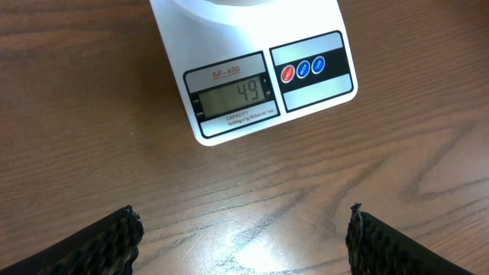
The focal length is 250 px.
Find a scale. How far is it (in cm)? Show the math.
Location: (260, 54)
Edge pixels: (174, 75), (342, 21)
Apparent size = sqrt((342 - 174)^2 + (75 - 21)^2) = 176 px
True size: about 15.1 cm
Distance = focal length * true size / apparent size = 250 * 15.1 / 176 = 21.4 cm
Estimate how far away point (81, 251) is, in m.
0.07
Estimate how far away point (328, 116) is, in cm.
23.4
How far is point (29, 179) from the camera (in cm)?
19.0
